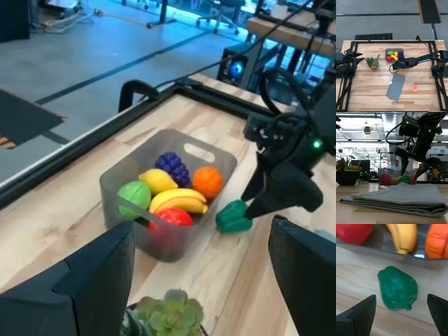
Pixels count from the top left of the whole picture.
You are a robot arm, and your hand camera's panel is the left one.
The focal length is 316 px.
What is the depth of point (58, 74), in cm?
284.0
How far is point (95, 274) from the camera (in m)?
0.068
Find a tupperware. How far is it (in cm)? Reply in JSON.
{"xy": [170, 243], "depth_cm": 38.9}
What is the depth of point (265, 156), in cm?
45.3
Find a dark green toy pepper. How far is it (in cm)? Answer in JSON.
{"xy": [234, 218], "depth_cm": 46.9}
